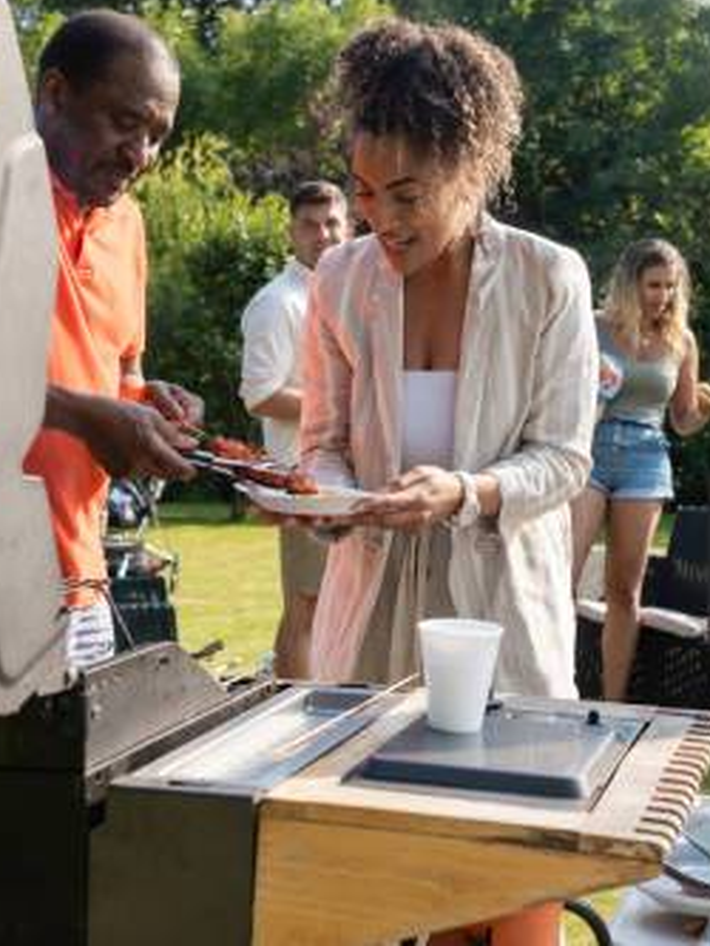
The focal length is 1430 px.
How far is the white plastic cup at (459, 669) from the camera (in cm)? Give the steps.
Edge pixels: (459, 618), (459, 734)
Real span ≈ 12.1 cm
Span in pixels = 734 - 618 = 116 px
Depth = focal length · real span / span in pixels = 1430 · 12.1 / 116 = 149.2 cm
